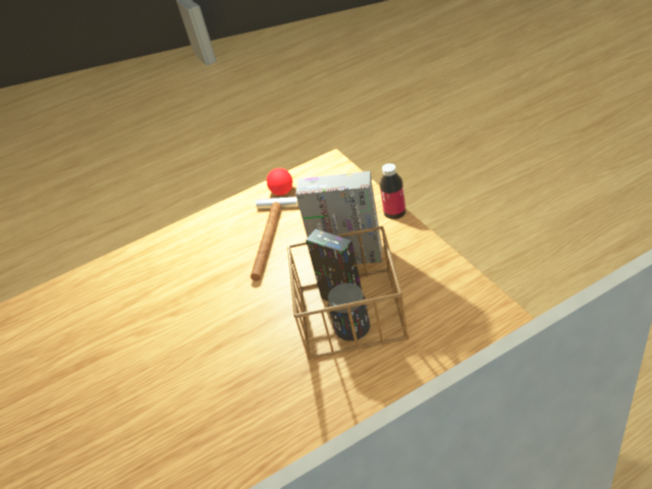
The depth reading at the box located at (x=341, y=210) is one hundred thirty-three centimetres.
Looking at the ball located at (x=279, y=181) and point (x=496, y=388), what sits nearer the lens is point (x=496, y=388).
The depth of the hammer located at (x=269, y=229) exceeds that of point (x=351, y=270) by twenty-eight centimetres.
